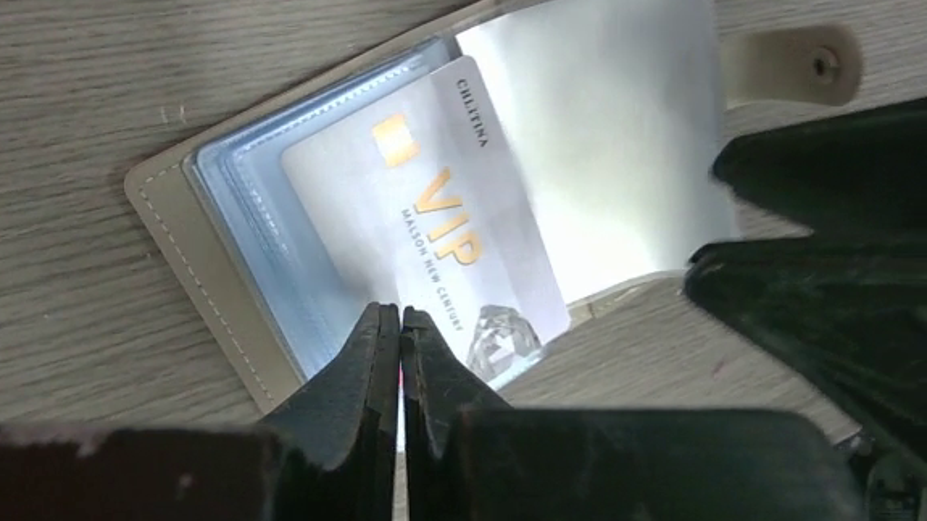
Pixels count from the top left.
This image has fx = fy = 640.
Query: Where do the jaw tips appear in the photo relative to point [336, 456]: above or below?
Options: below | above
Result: above
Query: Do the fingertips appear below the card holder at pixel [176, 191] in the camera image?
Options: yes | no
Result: yes
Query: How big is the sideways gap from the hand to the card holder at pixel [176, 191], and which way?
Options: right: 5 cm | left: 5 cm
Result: left: 5 cm
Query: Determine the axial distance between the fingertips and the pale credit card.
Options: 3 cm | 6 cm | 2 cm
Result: 3 cm
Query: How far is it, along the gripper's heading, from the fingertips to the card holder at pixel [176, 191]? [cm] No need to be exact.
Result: 2 cm
